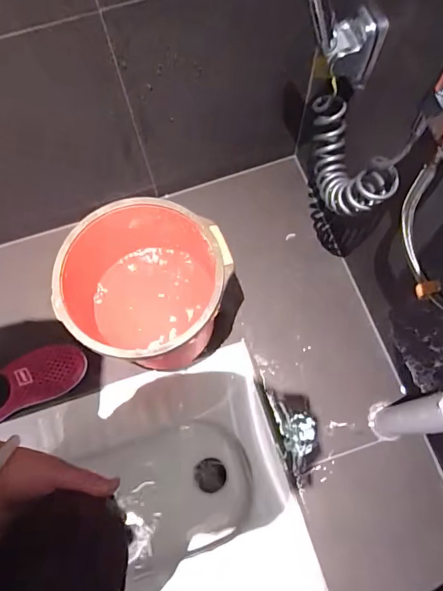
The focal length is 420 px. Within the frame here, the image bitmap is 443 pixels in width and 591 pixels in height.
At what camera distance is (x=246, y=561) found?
692 millimetres

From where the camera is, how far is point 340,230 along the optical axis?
2.842 ft

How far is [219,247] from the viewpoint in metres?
0.593

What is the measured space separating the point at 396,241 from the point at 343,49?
26.4cm

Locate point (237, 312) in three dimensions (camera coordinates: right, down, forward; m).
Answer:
(0.031, 0.034, 0.827)

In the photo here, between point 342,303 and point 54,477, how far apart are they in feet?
2.015

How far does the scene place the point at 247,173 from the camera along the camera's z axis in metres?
0.920

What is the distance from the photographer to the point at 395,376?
2.438ft

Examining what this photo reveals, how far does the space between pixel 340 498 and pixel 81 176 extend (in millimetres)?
718

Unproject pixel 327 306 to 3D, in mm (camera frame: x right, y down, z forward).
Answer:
(205, 22, 822)

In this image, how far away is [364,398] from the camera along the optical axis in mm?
750

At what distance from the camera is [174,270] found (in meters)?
0.724

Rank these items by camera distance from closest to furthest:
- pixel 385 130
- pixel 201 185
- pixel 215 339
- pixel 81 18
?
pixel 81 18 → pixel 385 130 → pixel 215 339 → pixel 201 185

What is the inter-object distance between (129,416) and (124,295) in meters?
0.239

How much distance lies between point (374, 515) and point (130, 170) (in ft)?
2.413

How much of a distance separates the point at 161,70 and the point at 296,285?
447 millimetres

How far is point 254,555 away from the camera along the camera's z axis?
69.5 centimetres

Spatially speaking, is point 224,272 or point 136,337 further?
point 136,337

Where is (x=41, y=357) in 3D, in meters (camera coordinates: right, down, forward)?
(-0.325, 0.112, 0.761)

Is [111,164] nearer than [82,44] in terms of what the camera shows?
No

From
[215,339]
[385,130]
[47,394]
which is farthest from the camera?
[215,339]

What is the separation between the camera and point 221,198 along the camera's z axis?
904 millimetres

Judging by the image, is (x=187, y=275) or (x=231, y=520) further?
(x=231, y=520)
